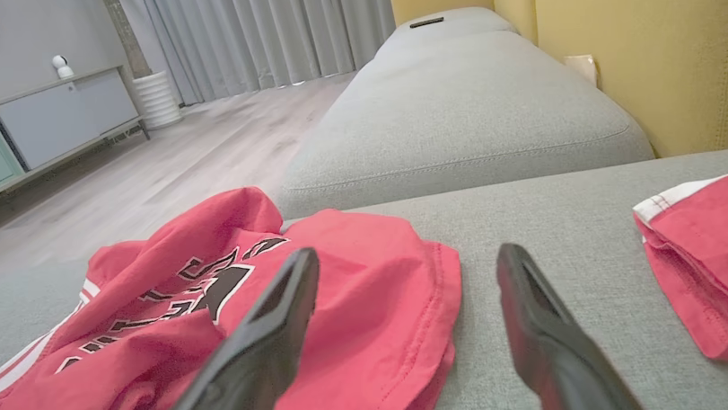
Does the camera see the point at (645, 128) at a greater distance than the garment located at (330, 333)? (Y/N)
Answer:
Y
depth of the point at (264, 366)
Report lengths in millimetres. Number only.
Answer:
78
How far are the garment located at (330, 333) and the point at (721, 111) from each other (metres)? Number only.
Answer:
0.523
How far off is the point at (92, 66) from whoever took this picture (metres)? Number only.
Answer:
3.211
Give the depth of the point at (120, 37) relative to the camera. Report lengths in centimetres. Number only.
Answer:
325.1
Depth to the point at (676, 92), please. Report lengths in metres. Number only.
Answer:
0.531
